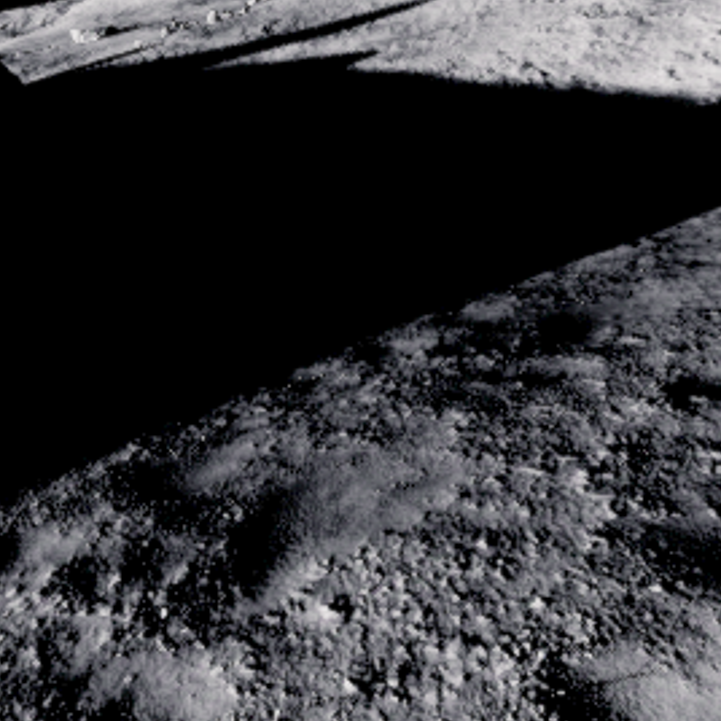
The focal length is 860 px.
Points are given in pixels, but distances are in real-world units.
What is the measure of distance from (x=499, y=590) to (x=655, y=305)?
5081 millimetres

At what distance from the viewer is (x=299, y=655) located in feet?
12.9

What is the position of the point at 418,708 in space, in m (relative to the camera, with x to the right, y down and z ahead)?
(0.23, 1.37, 3.40)

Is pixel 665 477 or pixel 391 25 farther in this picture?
pixel 391 25

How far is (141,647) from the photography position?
14.3 feet

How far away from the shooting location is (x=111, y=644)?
14.5ft

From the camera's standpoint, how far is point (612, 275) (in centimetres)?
1030

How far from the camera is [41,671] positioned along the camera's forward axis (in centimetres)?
435

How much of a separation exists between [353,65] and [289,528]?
5108 cm

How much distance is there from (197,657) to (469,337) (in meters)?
5.08

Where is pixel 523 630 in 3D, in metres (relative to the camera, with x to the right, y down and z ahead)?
(0.70, 1.15, 3.66)

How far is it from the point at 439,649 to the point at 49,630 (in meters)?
2.24

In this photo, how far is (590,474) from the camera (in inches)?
194

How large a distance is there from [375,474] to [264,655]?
70.7 inches

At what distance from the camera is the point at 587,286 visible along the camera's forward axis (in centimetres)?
995

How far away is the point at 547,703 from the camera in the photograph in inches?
128

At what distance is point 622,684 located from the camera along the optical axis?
127 inches

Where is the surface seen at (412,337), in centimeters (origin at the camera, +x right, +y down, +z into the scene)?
(56, -24, 905)

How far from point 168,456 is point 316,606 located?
9.77 feet
